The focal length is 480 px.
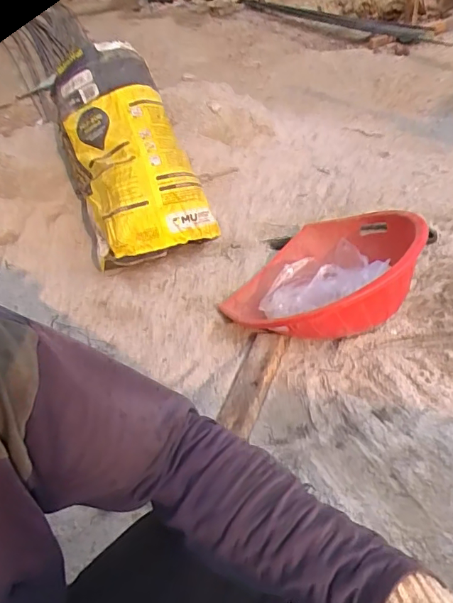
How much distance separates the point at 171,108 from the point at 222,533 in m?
1.816

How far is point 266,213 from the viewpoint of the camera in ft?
5.125

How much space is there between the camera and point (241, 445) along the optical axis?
1.251 feet

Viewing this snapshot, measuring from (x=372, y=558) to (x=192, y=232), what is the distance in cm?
115.5

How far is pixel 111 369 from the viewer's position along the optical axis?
14.52 inches

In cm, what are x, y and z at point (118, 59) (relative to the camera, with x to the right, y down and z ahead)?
(-34.9, -78.5, 155.0)

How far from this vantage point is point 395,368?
3.106 ft

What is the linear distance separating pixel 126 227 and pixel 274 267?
0.432 metres

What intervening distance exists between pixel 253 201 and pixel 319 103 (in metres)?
1.337

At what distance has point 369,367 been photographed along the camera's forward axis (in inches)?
38.42

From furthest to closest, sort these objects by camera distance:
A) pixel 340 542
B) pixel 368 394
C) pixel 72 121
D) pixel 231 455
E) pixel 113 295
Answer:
pixel 72 121
pixel 113 295
pixel 368 394
pixel 231 455
pixel 340 542

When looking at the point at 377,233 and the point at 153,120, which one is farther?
the point at 153,120

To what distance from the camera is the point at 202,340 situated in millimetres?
1137

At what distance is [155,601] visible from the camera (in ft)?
1.274

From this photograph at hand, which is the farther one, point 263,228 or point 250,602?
point 263,228

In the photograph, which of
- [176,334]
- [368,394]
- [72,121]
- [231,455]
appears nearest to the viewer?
[231,455]

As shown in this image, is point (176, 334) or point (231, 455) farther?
point (176, 334)

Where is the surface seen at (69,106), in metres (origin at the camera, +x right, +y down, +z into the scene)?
(-0.494, -0.612, 1.499)

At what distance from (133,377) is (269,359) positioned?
0.638 metres

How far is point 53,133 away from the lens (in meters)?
1.786

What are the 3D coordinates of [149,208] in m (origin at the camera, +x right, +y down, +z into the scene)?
(-0.215, -0.259, 1.335)

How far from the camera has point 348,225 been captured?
1273 mm

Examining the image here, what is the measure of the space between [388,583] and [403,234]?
3.146 feet
